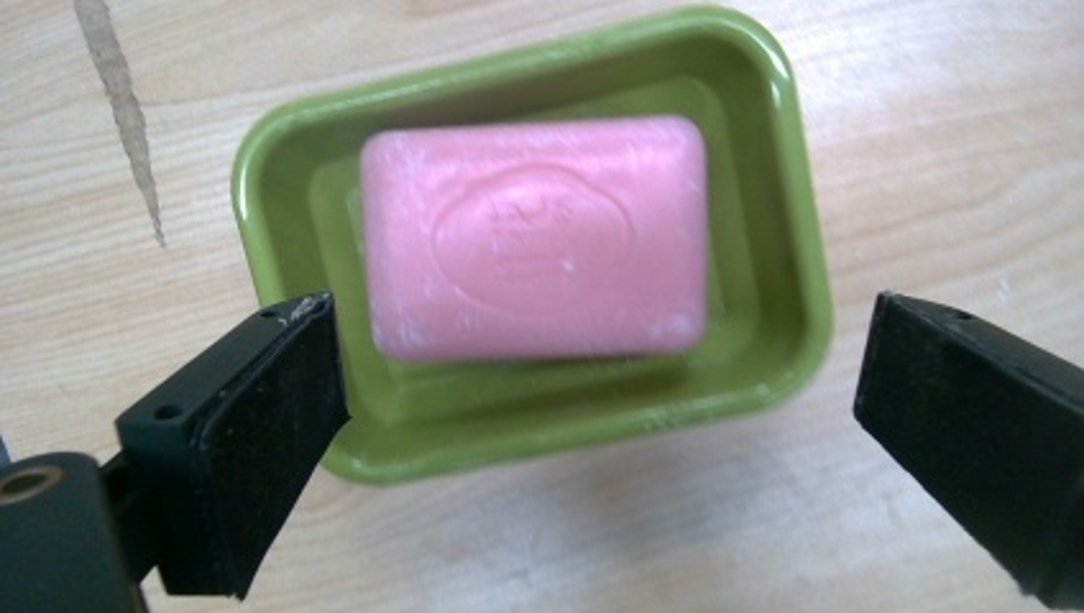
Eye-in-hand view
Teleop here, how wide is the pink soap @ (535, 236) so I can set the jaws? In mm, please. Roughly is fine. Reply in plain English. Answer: 51 millimetres wide.
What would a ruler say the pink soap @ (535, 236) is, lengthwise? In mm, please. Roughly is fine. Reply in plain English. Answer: I'd say 74 millimetres.
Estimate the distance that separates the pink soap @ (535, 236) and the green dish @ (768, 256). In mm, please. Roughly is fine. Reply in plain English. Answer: Somewhere around 59 millimetres.
